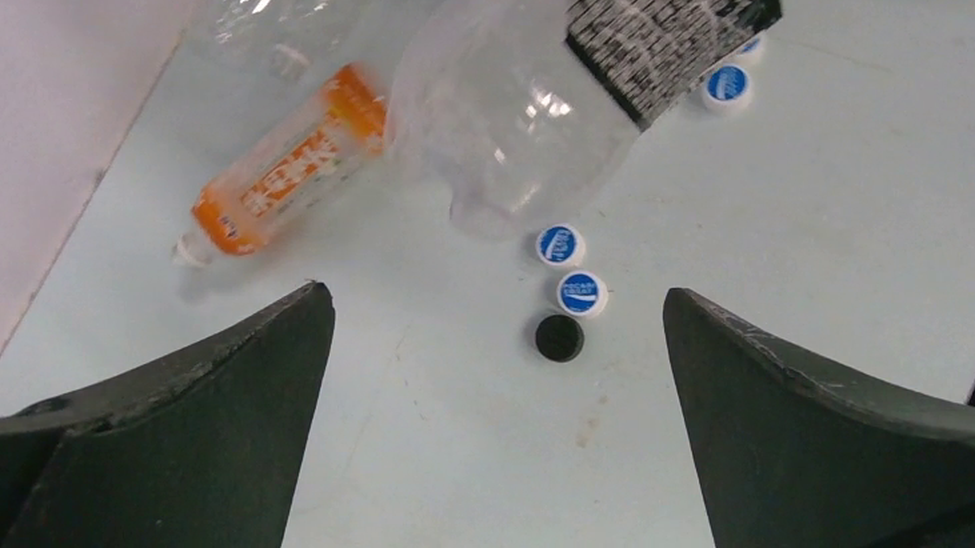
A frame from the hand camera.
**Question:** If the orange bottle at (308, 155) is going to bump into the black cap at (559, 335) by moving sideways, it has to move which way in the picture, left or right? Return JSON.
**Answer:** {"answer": "right"}

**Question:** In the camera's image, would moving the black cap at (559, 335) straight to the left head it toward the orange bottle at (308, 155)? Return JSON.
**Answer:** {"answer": "yes"}

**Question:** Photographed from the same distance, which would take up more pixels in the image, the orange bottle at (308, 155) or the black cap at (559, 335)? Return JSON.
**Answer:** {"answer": "the orange bottle"}

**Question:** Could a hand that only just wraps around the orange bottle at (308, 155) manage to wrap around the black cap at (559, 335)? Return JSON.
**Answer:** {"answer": "yes"}

